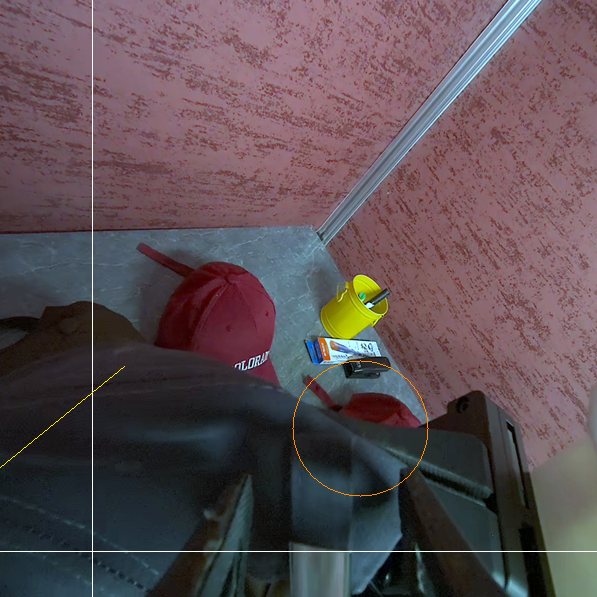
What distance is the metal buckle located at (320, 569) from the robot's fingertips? The Euclidean distance from the gripper fingertips to the metal buckle located at (320, 569) is 19 millimeters.
